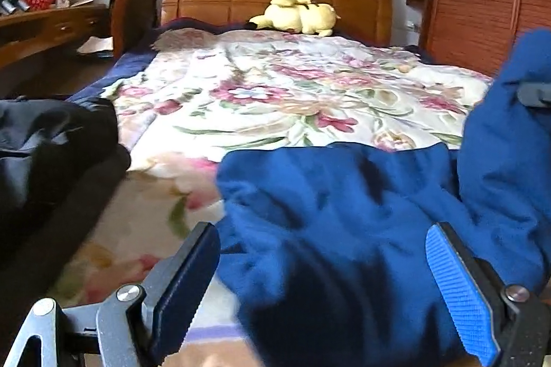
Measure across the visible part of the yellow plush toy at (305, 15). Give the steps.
Real size ≈ 39.1 cm
Edge pixels: (265, 10), (336, 19)
Size in pixels = √((336 - 265)² + (19 - 10)²) = 72 px
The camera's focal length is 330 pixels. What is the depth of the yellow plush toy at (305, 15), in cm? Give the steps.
Depth = focal length × real size / size in pixels = 330 × 39.1 / 72 = 179.2 cm
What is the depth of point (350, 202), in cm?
34.4
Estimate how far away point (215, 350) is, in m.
0.18
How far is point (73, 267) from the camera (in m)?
0.21
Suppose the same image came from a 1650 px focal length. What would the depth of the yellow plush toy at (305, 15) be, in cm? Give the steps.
Depth = focal length × real size / size in pixels = 1650 × 39.1 / 72 = 896.0 cm
